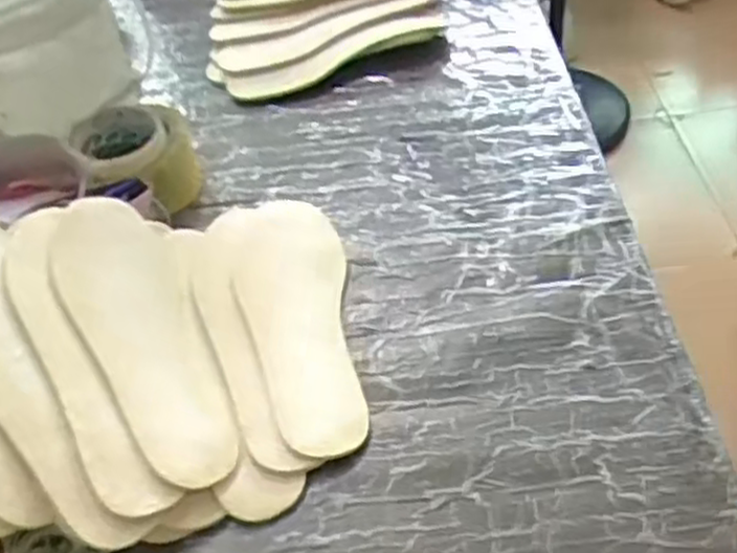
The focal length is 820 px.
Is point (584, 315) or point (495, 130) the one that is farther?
point (495, 130)

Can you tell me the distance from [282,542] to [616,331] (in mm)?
289

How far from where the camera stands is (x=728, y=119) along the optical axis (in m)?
2.106

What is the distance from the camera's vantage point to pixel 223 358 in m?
0.622

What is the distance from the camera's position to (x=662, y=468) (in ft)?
1.755

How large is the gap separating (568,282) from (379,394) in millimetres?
179

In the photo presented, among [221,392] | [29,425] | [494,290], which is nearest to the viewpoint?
[29,425]

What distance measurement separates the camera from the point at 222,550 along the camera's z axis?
53.7 cm

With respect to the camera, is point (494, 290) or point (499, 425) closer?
point (499, 425)

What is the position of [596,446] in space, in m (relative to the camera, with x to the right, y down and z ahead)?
(0.155, 0.116, 0.556)

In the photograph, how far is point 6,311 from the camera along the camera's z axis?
570 mm

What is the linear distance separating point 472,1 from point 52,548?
2.315 feet

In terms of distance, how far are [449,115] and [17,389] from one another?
479 mm

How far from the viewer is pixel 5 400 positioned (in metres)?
0.530

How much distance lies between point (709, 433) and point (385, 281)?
0.896 ft

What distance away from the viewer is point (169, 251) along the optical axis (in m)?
0.672

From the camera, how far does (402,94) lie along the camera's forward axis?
83.7 centimetres

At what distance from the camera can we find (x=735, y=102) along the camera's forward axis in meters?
2.055

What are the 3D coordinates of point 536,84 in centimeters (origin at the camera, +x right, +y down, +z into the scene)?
(17.0, -19.5, 82.9)

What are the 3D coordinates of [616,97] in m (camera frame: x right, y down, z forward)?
(0.574, -0.414, 1.895)

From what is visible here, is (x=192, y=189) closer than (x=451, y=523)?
No

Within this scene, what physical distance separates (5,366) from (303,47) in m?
0.523

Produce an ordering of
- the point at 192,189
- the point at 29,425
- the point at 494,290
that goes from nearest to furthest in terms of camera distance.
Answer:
1. the point at 29,425
2. the point at 494,290
3. the point at 192,189
